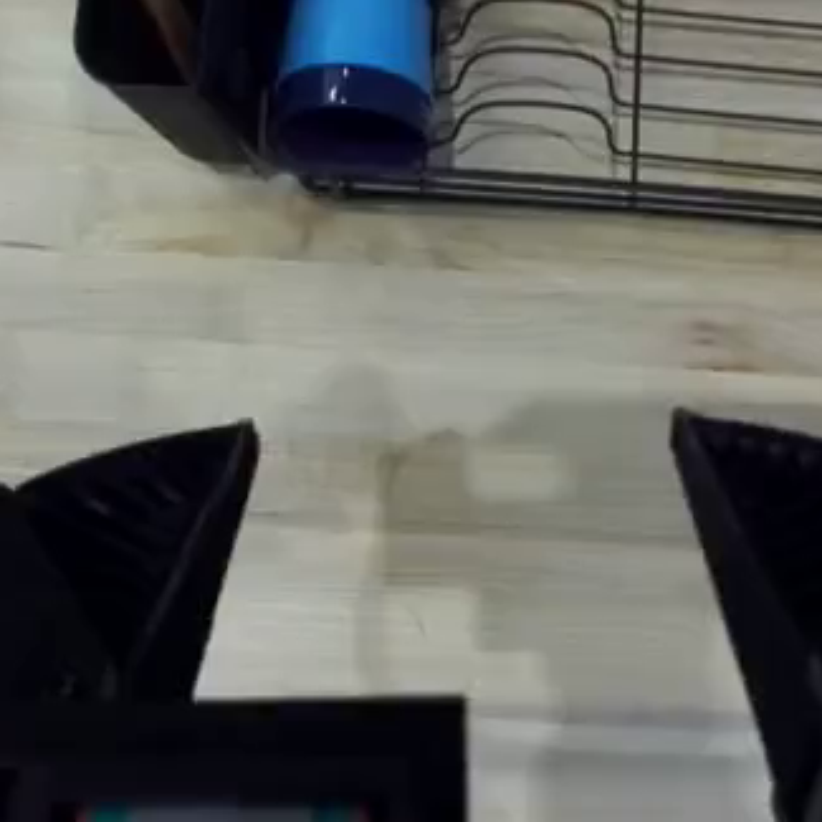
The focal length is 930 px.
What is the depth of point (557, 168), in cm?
49.4
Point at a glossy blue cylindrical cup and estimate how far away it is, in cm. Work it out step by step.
Location: (352, 92)
Endpoints: (288, 37), (432, 44)
Span in pixels = sqrt((432 - 288)**2 + (44 - 37)**2) = 144 px
Real span ~ 6.5 cm
Distance from the camera = focal length * real span / span in pixels = 930 * 6.5 / 144 = 42.0 cm
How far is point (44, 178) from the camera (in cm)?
49.1
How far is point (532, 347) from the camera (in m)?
0.481
